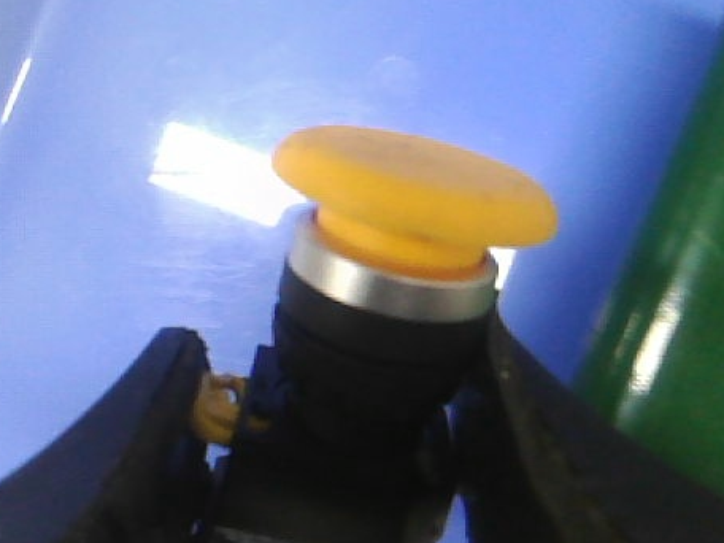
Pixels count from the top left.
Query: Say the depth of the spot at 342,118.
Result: 23.2 centimeters
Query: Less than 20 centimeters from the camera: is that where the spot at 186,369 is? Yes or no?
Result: Yes
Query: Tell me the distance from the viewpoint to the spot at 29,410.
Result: 23.6 centimeters
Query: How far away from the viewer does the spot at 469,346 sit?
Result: 11.2 centimeters
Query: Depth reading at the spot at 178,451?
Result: 10.5 centimeters
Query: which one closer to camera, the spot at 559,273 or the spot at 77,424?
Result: The spot at 77,424
